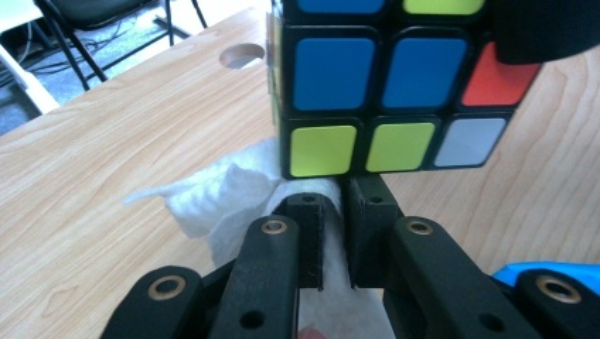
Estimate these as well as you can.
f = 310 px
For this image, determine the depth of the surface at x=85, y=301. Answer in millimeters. 178 millimeters.
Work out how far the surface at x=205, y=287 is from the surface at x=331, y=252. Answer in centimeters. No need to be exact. 3 centimeters.
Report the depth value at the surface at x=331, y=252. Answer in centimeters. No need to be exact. 9 centimeters.
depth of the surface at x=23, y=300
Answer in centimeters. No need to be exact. 18 centimeters.
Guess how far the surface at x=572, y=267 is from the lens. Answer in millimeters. 89 millimeters.
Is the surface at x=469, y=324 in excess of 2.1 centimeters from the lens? Yes.
